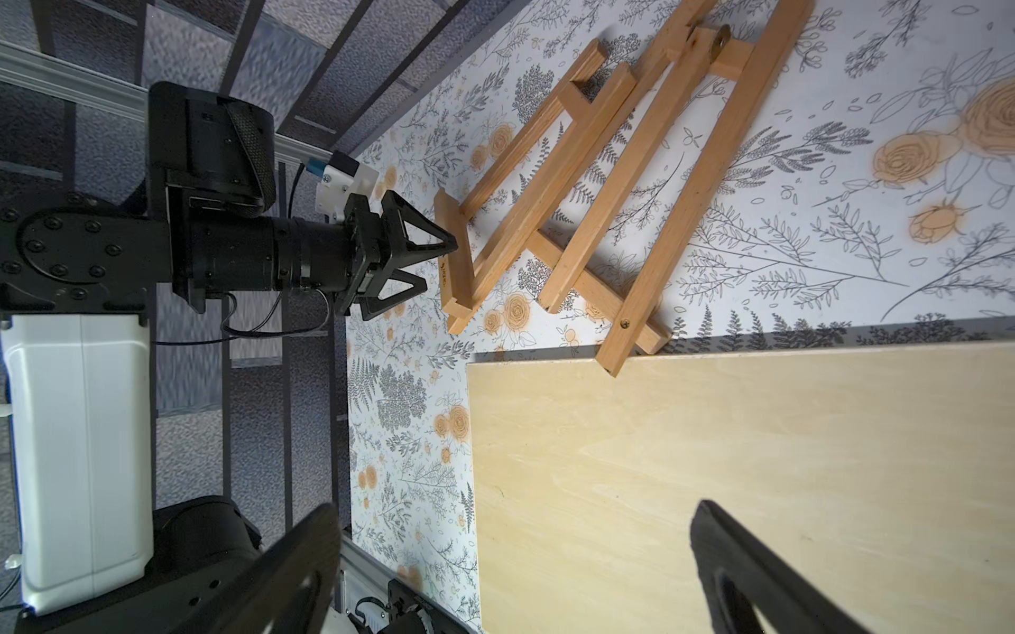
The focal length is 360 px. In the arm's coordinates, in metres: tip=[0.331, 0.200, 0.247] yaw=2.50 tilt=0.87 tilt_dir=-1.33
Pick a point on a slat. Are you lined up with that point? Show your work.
Slat: pixel (689, 71)
Going straight down, the gripper lands at: (724, 404)
Offset right in the picture ≈ -0.013 m
Offset up in the picture ≈ 0.230 m
Picture right, in the arm's axes = (cos(yaw), sin(yaw)) = (cos(2.50), sin(2.50)) = (-0.801, 0.598)
Picture up, in the arm's axes = (-sin(yaw), cos(yaw)) = (-0.598, -0.801)
Move = offset right × picture right + offset up × picture up = -0.013 × (-0.801, 0.598) + 0.230 × (-0.598, -0.801) = (-0.127, -0.192) m
Goal = tip + move = (0.331, 0.200) + (-0.127, -0.192) = (0.204, 0.008) m
Length of the move = √((-0.127)² + (-0.192)²) = 0.230 m
Lined up (within 0.02 m)? 0.230 ≥ 0.02, so no
